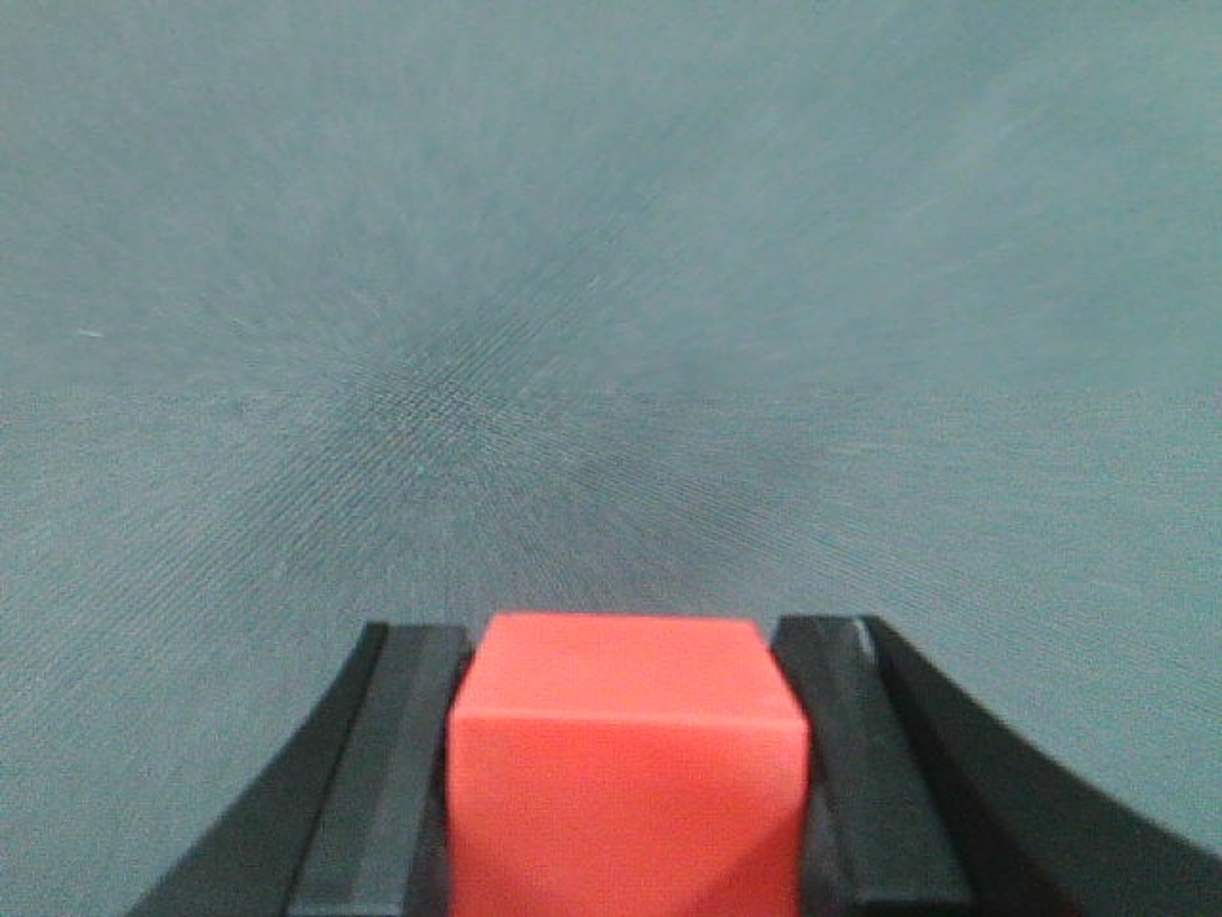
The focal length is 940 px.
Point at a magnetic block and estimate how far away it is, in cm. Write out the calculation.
Position in the image: (629, 763)
Edges: (447, 765), (808, 765)
Apparent span = 808 - 447 = 361 px
True span: about 3.4 cm
Distance from the camera = focal length * true span / apparent span = 940 * 3.4 / 361 = 8.9 cm
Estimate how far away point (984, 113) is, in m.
0.29
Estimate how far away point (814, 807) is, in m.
0.09
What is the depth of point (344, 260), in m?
0.26
